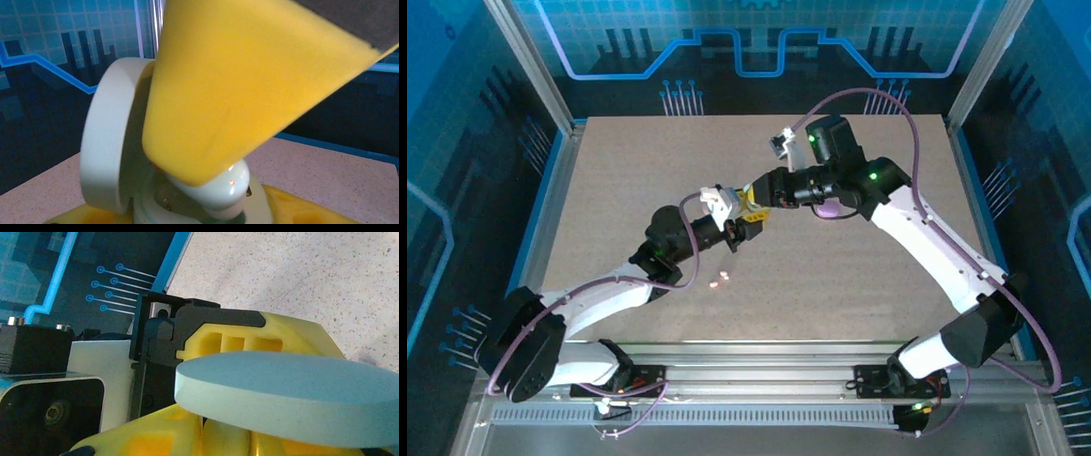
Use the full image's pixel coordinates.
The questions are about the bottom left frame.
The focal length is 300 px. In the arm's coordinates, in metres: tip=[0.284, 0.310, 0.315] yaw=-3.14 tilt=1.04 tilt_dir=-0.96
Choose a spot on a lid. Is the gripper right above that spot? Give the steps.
Lid: pixel (297, 396)
Where the gripper would land: (225, 414)
Error right in the image ~ 0.038 m
Error up in the image ~ 0.004 m
Image right, in the arm's axes = (cos(yaw), sin(yaw)) = (cos(-3.14), sin(-3.14)) = (-1.000, -0.002)
Image up, in the arm's axes = (-sin(yaw), cos(yaw)) = (0.002, -1.000)
Move = error right * image right + error up * image up = 0.038 * (-1.000, -0.002) + 0.004 * (0.002, -1.000) = (-0.038, -0.004) m
New position = tip + move = (0.284, 0.310) + (-0.038, -0.004) = (0.246, 0.306) m
Length of the move = sqrt((-0.038)**2 + (-0.004)**2) = 0.038 m
Lined up (within 0.02 m)? 0.038 >= 0.02, so no
